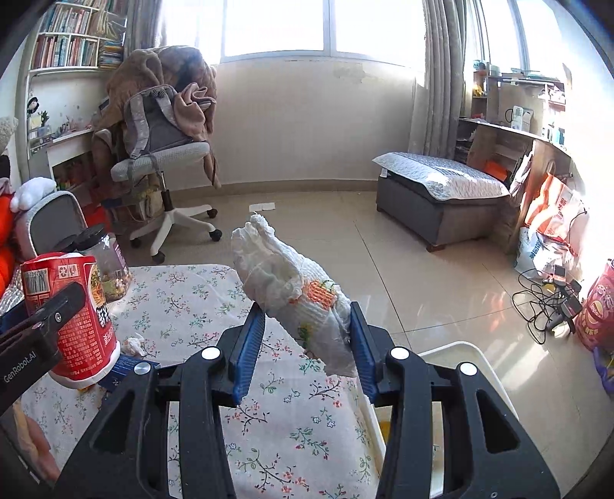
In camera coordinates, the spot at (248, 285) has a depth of 11.1 centimetres.
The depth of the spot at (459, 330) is 63.5 centimetres.
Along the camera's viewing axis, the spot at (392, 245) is 109.1 centimetres out.
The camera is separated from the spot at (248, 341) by 8.5 centimetres.
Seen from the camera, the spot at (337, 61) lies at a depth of 127.1 centimetres.
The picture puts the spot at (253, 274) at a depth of 11.0 centimetres.
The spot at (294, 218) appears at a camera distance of 135.6 centimetres.
